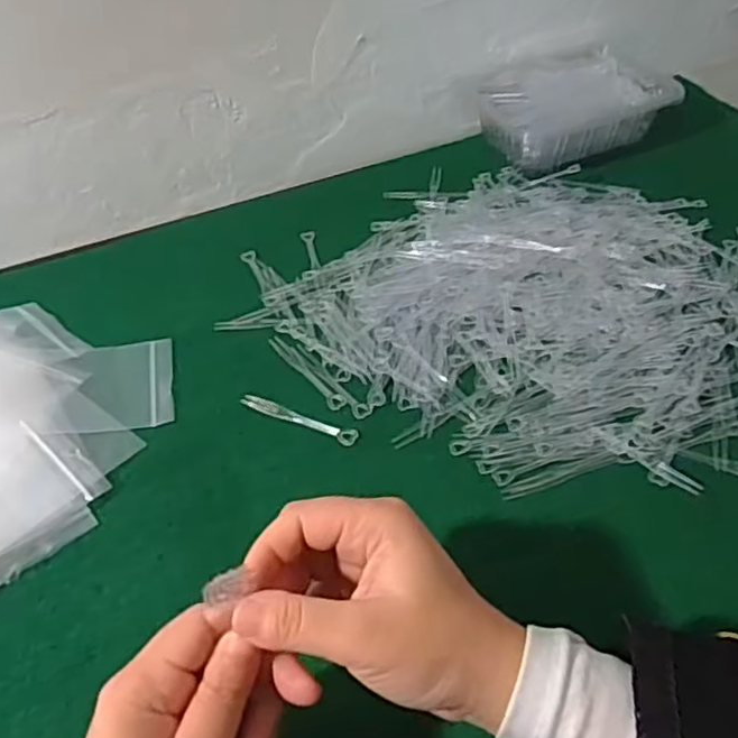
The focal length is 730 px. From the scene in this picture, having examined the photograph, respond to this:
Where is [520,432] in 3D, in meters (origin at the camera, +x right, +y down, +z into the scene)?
(0.096, 0.040, 0.457)

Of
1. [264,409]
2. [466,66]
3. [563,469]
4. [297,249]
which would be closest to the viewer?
[563,469]

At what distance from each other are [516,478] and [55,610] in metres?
0.27

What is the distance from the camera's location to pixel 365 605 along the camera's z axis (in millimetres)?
280

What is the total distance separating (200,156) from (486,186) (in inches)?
9.87

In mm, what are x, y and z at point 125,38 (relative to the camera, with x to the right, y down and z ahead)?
(-178, -242, 538)

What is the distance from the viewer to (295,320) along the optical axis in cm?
54.8

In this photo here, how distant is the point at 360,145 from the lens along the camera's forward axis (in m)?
0.68

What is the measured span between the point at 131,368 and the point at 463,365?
23.4 centimetres

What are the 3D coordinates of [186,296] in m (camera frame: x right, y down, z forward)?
(-0.142, -0.057, 0.580)

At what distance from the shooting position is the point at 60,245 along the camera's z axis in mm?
637

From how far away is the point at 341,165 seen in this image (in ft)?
2.25

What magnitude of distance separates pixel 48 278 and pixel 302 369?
0.820 feet

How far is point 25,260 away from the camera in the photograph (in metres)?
0.63

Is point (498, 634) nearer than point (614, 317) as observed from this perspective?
Yes

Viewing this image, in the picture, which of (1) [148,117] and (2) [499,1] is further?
(2) [499,1]

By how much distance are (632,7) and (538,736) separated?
2.250ft

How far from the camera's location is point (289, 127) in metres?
0.65

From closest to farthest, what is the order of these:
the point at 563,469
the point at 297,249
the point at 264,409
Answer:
the point at 563,469 < the point at 264,409 < the point at 297,249

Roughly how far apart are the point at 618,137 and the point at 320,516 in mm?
504

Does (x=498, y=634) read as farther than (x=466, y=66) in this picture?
No

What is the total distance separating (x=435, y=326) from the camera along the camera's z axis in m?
0.52

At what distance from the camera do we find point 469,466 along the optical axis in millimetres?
449
